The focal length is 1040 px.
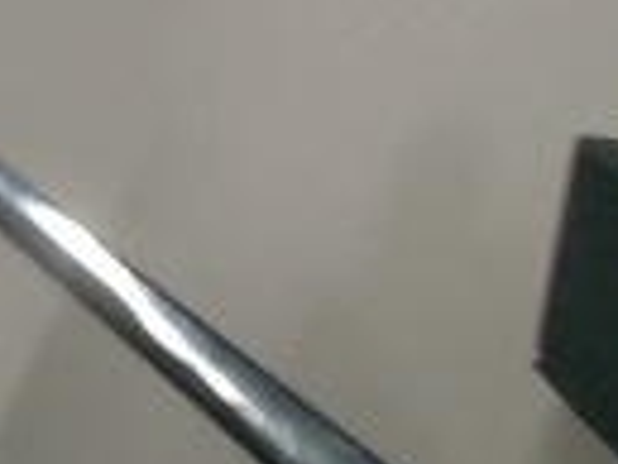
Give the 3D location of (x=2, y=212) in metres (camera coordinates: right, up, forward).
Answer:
(-0.043, 0.003, 0.140)

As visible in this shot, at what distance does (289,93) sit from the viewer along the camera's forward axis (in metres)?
0.14

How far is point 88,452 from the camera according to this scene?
0.429 ft

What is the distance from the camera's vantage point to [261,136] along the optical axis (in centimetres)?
14.2

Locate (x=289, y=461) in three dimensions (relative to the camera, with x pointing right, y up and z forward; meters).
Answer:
(-0.003, -0.028, 0.129)

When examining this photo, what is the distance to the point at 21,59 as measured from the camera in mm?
147

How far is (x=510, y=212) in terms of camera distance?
0.453ft

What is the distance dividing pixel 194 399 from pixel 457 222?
0.04 meters

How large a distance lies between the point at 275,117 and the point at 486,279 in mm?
34

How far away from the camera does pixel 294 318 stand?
0.443 feet

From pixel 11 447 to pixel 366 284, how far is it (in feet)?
0.17

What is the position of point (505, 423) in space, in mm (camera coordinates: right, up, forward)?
(22, -23, 131)

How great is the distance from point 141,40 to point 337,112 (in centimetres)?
3.0

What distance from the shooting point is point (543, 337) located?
0.11m

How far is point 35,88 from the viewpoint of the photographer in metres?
0.14

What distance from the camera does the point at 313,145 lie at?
0.14 m
